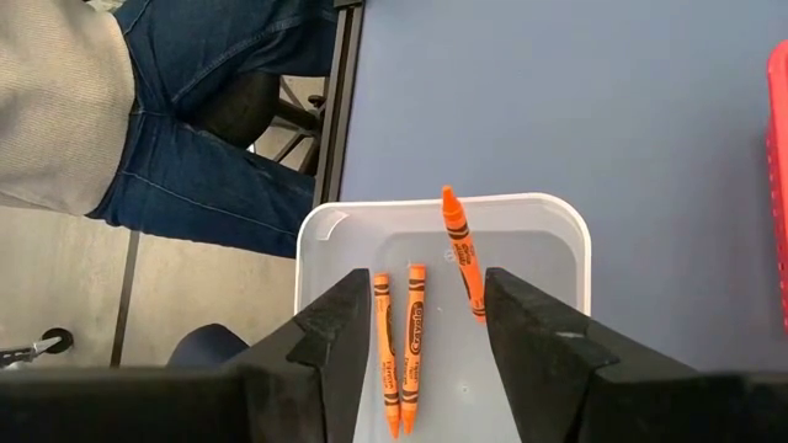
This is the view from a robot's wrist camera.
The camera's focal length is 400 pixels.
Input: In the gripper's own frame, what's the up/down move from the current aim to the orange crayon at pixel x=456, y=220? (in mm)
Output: The orange crayon at pixel x=456, y=220 is 2 millimetres up.
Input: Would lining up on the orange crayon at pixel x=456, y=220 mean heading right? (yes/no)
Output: yes
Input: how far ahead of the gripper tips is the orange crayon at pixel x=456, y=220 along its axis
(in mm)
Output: About 45 millimetres, forward only.
